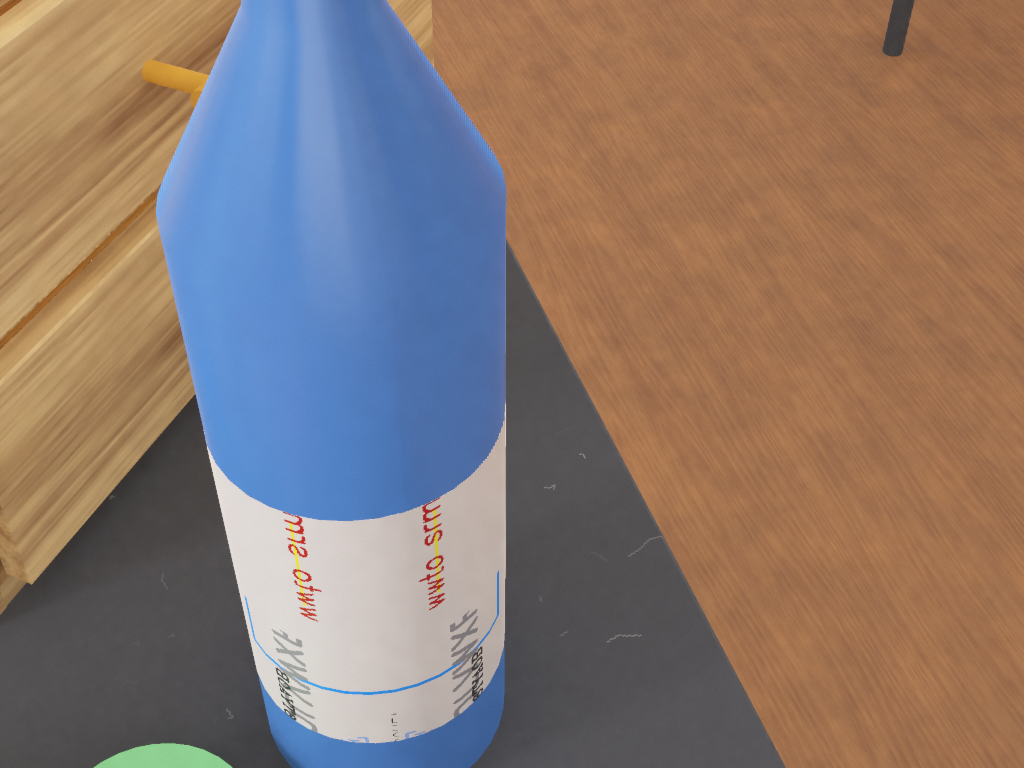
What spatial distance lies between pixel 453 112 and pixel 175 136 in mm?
231

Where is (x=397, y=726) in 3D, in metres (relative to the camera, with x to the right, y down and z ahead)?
(-0.037, 0.111, 0.451)

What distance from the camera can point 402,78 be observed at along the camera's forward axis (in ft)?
1.03

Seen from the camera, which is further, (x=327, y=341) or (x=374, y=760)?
(x=374, y=760)

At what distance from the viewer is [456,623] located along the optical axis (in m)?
0.43

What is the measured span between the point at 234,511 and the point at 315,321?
0.10 m

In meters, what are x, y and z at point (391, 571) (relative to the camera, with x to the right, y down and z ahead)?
(-0.034, 0.053, 0.393)

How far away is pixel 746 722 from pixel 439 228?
264mm

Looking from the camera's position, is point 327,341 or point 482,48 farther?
point 482,48

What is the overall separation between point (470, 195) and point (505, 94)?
1583 millimetres

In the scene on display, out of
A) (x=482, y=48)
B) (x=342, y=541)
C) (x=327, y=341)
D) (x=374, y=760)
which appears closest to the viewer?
(x=327, y=341)

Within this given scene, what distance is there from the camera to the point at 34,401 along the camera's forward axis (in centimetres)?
50.0

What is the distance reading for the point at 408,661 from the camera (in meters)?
0.43

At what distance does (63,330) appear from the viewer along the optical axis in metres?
0.50

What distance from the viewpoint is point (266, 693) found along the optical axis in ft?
1.55

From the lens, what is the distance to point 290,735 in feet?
1.56

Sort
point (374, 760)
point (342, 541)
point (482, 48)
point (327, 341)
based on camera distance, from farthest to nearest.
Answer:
point (482, 48) > point (374, 760) > point (342, 541) > point (327, 341)

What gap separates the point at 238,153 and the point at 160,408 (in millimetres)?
288

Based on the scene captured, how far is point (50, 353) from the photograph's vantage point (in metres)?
0.50

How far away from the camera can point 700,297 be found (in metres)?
1.59

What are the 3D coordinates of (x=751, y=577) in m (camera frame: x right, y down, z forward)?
(0.226, 0.183, 1.308)

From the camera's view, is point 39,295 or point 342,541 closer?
point 342,541

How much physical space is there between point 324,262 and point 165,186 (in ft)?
0.17
